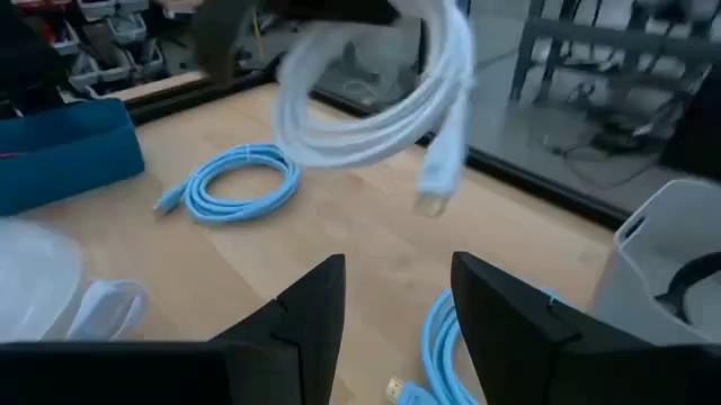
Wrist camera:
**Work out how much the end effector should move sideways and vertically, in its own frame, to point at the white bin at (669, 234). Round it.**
25 cm right; 8 cm down

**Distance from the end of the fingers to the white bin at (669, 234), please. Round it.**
32 cm

